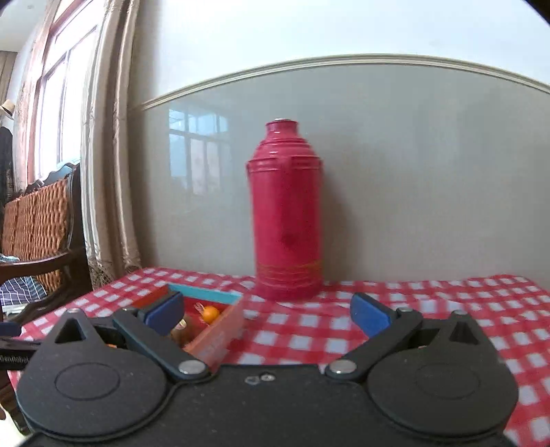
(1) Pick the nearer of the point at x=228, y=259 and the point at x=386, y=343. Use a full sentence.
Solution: Comparing the point at x=228, y=259 with the point at x=386, y=343, the nearer to the camera is the point at x=386, y=343.
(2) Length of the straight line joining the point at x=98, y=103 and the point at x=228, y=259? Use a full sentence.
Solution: Measured in 3D, the distance from the point at x=98, y=103 to the point at x=228, y=259 is 671 mm.
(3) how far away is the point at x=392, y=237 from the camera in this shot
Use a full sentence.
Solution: The camera's distance to the point at x=392, y=237 comes out to 554 mm.
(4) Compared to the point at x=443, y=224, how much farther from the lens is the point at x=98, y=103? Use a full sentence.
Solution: The extra depth of the point at x=98, y=103 over the point at x=443, y=224 is 115 mm.
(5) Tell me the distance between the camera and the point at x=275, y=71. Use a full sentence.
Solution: In camera coordinates, the point at x=275, y=71 has a depth of 571 mm.
